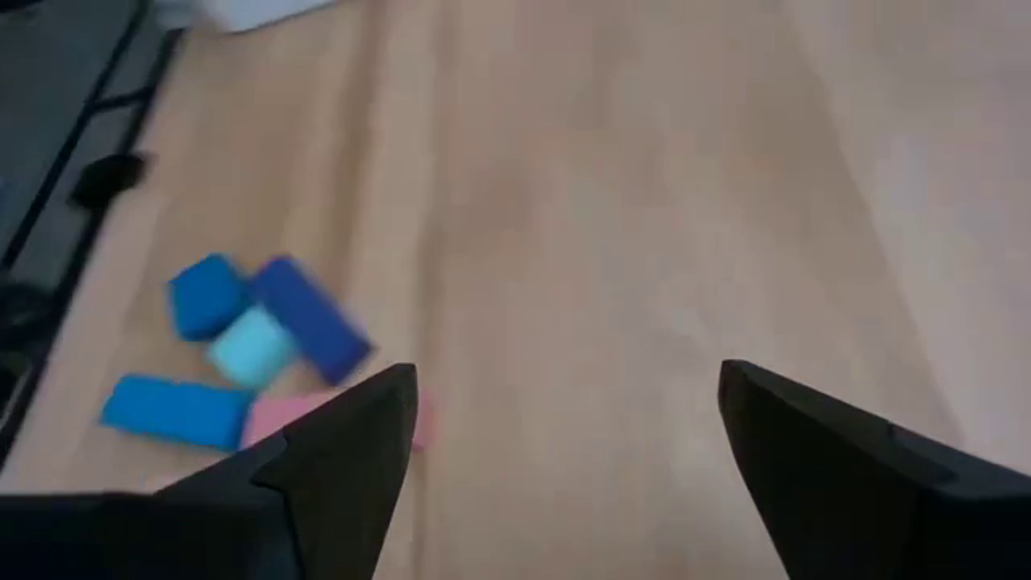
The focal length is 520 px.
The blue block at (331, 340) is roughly 2.2 cm across.
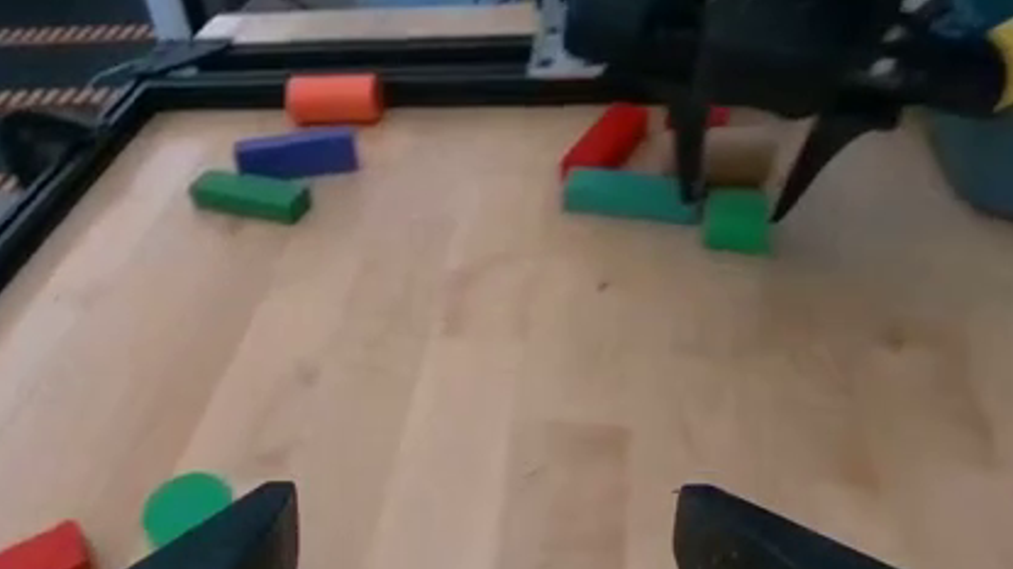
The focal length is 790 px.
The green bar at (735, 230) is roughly 3.1 cm across.
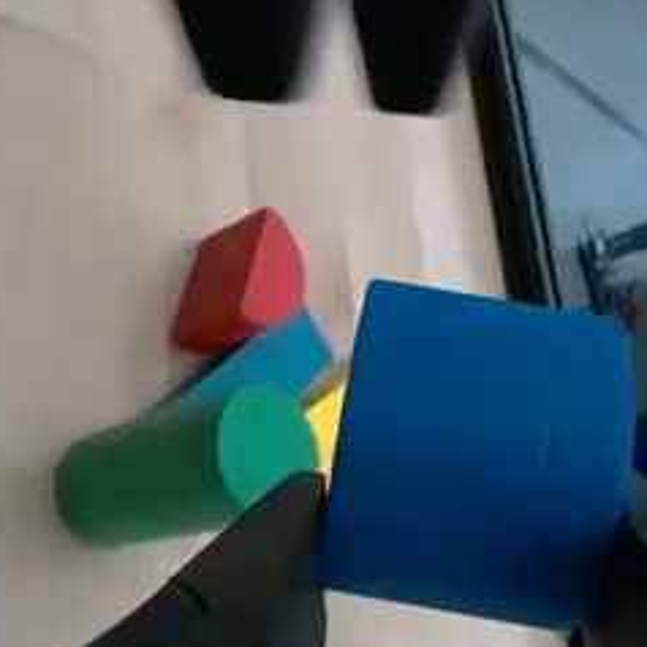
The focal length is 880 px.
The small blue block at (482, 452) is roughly 3.0 cm across.
